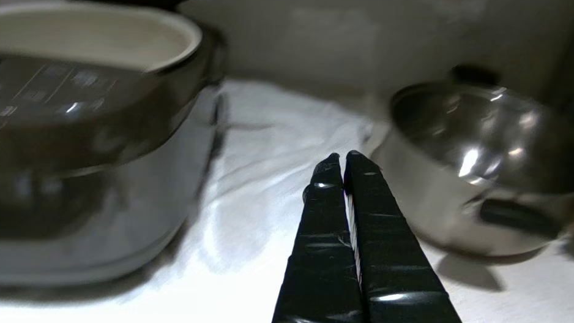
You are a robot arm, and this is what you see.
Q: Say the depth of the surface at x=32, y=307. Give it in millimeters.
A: 344 millimeters
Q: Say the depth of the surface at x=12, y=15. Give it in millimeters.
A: 464 millimeters
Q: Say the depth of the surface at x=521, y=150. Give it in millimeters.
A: 527 millimeters
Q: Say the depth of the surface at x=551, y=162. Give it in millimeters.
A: 495 millimeters
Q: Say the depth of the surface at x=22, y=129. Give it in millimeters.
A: 243 millimeters
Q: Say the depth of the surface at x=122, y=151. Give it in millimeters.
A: 275 millimeters
